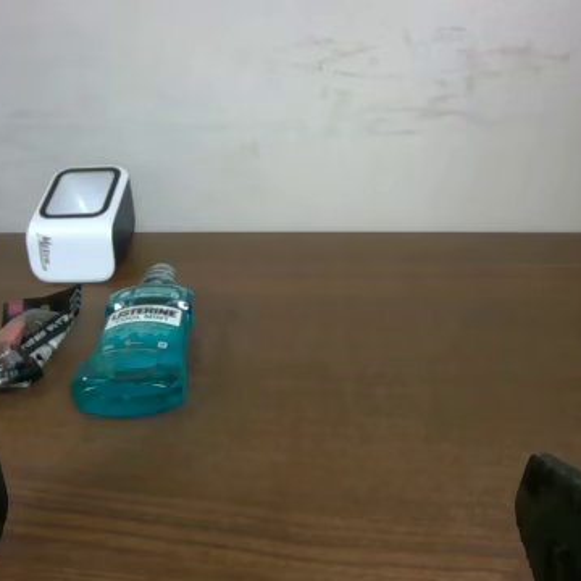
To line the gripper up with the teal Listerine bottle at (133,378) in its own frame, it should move 8.3 cm left and 13.0 cm down.
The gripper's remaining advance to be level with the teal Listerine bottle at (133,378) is 22.3 cm.
